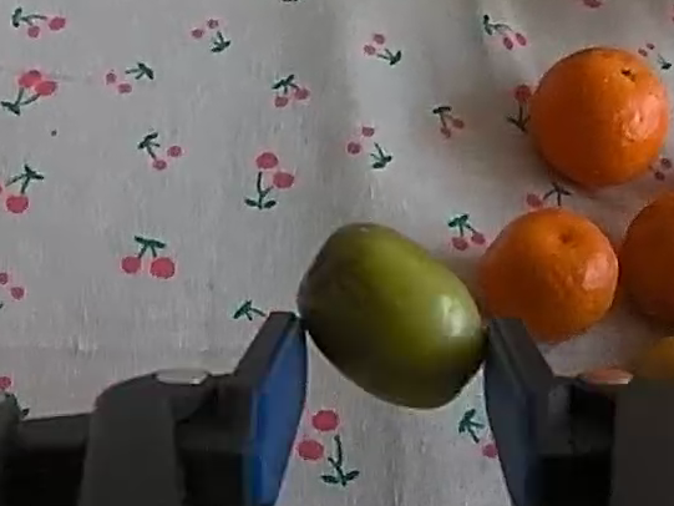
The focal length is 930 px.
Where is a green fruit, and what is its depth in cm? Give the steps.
Pixel: (384, 312)
Edge pixels: (314, 259), (469, 378)
Size in pixels = √((469 − 314)² + (378 − 259)²) = 195 px
Actual size ≈ 3.2 cm
Distance = focal length × actual size ÷ size in pixels = 930 × 3.2 ÷ 195 = 15.3 cm
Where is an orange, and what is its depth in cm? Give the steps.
Pixel: (598, 115)
Edge pixels: (528, 118), (668, 118)
Size in pixels = 668 − 528 = 140 px
Actual size ≈ 4.2 cm
Distance = focal length × actual size ÷ size in pixels = 930 × 4.2 ÷ 140 = 27.9 cm
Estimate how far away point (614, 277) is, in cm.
23.4
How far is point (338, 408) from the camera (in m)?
0.216
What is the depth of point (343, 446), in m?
0.210
